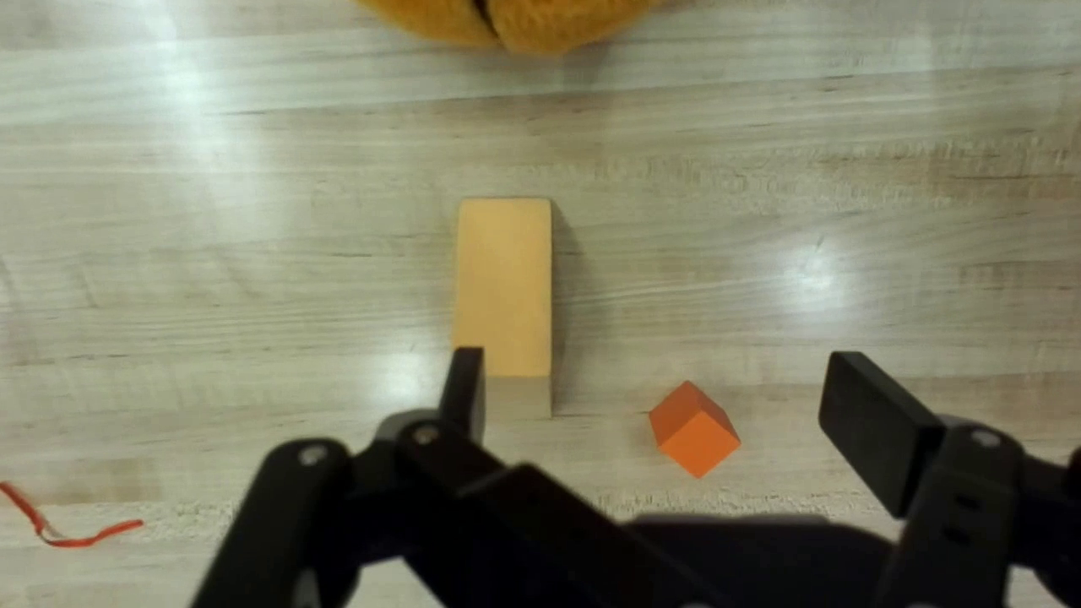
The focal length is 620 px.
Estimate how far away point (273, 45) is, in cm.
23.5
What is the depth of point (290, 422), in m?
0.300
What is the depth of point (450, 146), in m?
0.249
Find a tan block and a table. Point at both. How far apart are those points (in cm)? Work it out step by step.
Tan block: pixel (503, 286), depth: about 24.3 cm
Table: pixel (211, 339), depth: about 28.3 cm
Gap in the image plane: about 13.8 cm
Depth gap = 28.3 - 24.3 = 4.0 cm
Total distance = sqrt(gap in the image plane^2 + depth gap^2) = sqrt(13.8^2 + 4.0^2) = 14.4 cm
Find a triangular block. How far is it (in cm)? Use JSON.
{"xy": [694, 430], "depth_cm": 26.9}
